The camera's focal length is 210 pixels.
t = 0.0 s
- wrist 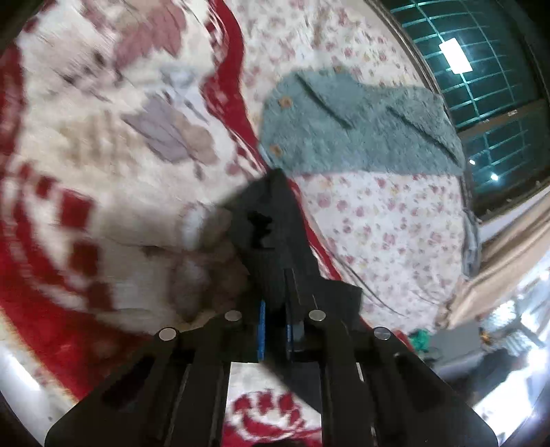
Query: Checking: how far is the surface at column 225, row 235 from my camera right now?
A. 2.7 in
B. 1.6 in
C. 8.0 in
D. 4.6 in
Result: C
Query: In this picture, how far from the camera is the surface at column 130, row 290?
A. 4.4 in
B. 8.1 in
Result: A
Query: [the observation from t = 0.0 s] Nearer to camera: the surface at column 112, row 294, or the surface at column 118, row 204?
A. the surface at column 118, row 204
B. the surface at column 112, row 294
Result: B
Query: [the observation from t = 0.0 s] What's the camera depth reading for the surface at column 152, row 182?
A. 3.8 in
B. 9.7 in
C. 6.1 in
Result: C
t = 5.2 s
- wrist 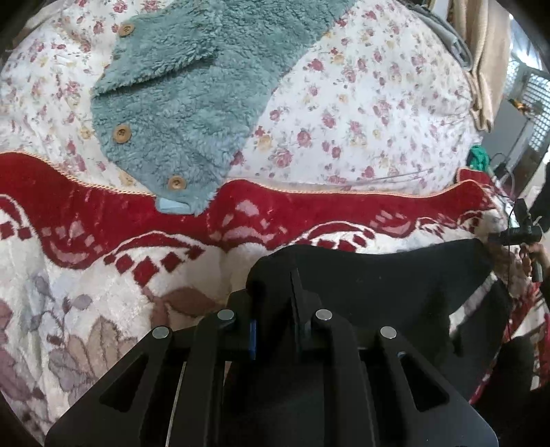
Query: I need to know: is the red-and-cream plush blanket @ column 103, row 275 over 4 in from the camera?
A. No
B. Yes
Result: B
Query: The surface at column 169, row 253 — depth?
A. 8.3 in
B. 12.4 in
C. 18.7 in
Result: A
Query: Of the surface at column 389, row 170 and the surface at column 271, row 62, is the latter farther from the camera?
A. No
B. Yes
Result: A
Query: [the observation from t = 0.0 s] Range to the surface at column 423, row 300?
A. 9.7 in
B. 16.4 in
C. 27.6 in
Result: C
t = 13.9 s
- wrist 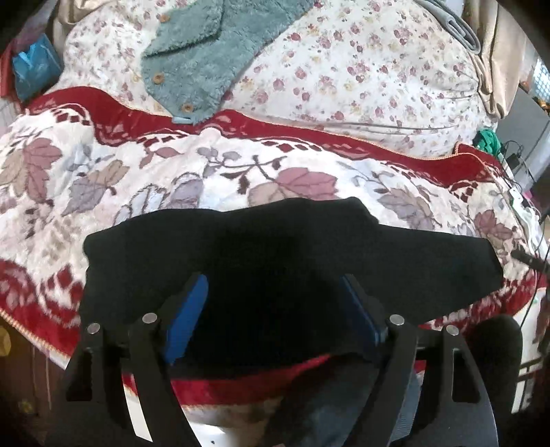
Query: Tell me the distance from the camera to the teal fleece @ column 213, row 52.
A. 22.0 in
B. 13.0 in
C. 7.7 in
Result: B
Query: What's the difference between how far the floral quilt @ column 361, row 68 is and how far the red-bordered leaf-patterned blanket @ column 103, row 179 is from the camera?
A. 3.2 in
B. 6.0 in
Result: B
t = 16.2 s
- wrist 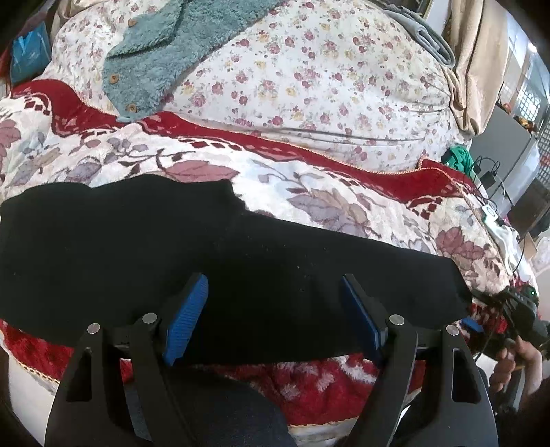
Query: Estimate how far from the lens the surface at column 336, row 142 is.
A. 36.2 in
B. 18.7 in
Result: B
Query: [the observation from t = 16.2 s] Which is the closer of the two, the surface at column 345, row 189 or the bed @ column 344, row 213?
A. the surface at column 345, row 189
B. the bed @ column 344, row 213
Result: B
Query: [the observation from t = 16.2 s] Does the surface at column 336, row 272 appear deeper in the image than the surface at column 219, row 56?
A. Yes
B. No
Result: B
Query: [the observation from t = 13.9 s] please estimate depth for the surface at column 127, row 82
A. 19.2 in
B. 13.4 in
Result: B
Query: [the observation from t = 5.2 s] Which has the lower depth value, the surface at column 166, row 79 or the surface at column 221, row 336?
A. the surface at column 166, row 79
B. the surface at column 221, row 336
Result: B
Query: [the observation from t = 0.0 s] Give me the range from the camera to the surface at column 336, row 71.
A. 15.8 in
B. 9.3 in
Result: A
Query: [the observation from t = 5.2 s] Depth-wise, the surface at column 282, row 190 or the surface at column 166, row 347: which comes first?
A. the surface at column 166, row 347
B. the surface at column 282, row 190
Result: A
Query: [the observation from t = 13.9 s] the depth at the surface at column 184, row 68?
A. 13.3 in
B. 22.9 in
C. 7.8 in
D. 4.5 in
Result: A
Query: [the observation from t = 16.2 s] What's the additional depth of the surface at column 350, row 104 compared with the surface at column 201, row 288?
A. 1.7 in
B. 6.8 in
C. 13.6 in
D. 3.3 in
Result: C
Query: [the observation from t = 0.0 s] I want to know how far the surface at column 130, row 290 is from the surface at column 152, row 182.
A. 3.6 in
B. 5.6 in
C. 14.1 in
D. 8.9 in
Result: A
